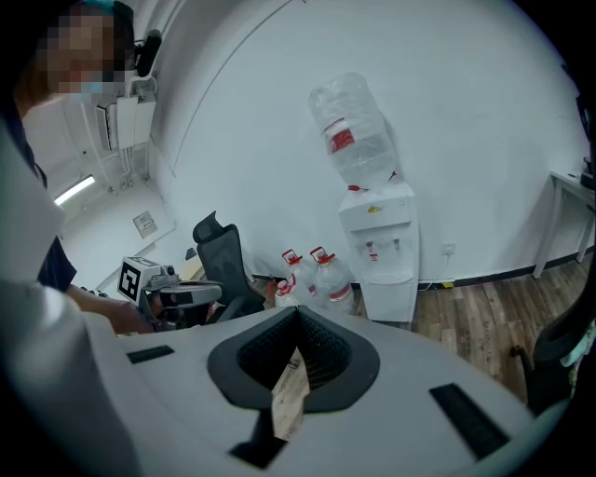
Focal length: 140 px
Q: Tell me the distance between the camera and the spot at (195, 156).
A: Somewhere near 125.9 cm.
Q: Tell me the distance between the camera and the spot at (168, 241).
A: Somewhere near 278.9 cm.
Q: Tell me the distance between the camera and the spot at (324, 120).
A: Somewhere near 44.8 cm.
